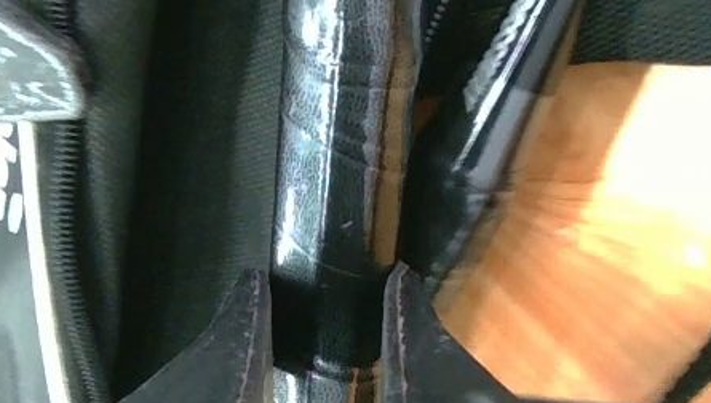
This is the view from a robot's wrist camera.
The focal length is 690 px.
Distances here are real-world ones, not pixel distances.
- How long would a straight line from the spot at pixel (619, 63) to the spot at pixel (104, 32) be? Round it. Spell it out.
- Ten centimetres.
- What depth would a depth sensor at the camera report for the spot at pixel (435, 355)? Round it. Spell it out.
- Nine centimetres.
- Find the distance between the spot at pixel (331, 101) and the spot at pixel (422, 181). Round it. Spell it out.
- Four centimetres.
- So how far away from us is the spot at pixel (331, 101) in this picture? Round it. Spell it out.
- Twelve centimetres.
